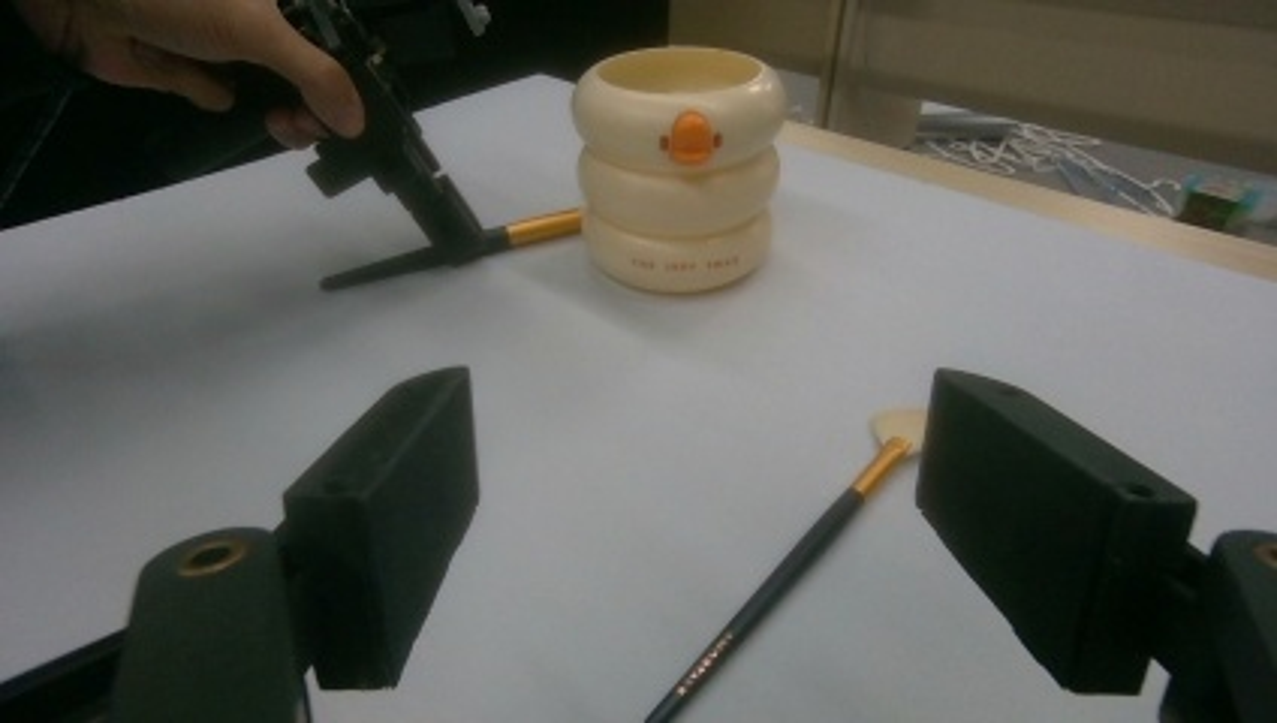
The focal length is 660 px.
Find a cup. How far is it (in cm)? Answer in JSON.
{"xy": [682, 167], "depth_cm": 28.7}
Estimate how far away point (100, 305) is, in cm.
33.9
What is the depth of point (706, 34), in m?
1.833
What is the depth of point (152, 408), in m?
0.278
